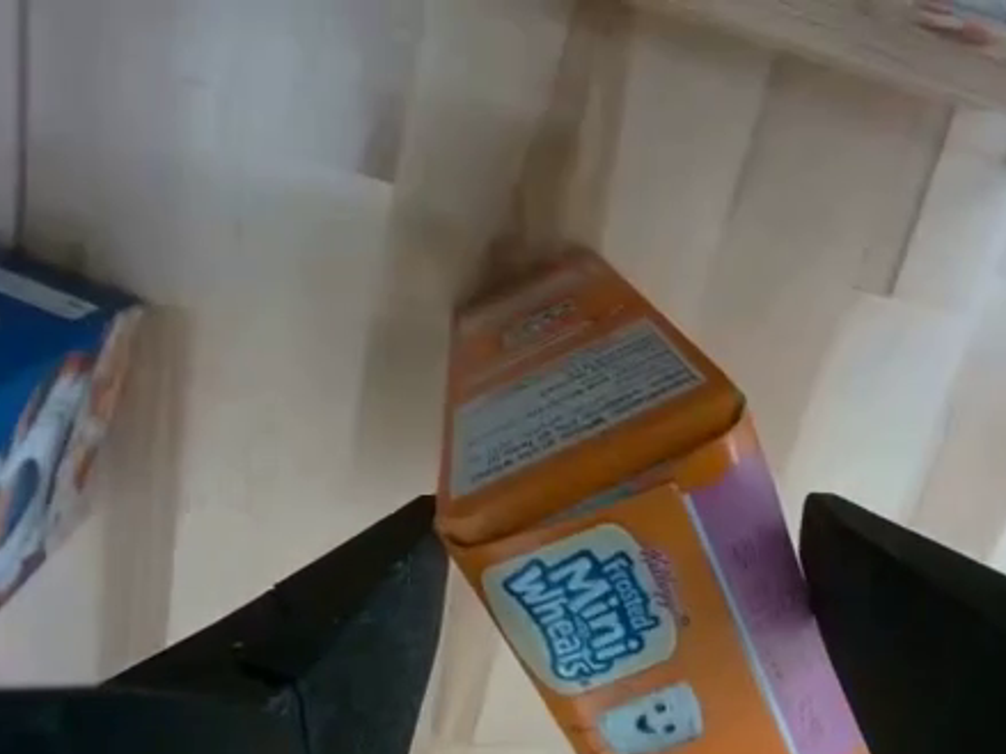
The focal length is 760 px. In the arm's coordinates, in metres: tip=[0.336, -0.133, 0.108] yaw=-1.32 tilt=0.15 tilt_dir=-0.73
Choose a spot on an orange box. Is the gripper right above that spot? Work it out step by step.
Orange box: at (610, 519)
Spot straight below the gripper: (645, 538)
Offset right in the picture ≈ -0.008 m
Offset up in the picture ≈ 0.009 m
Picture right, in the arm's axes = (cos(yaw), sin(yaw)) = (cos(-1.32), sin(-1.32)) = (0.248, -0.969)
Picture up, in the arm's axes = (-sin(yaw), cos(yaw)) = (0.969, 0.248)
Move = offset right * picture right + offset up * picture up = -0.008 * (0.248, -0.969) + 0.009 * (0.969, 0.248) = (0.007, 0.010) m
Goal = tip + move = (0.336, -0.133) + (0.007, 0.010) = (0.343, -0.123) m
Length of the move = sqrt(0.007^2 + 0.010^2) = 0.012 m
Lined up (within 0.02 m)? 0.012 < 0.02, so yes
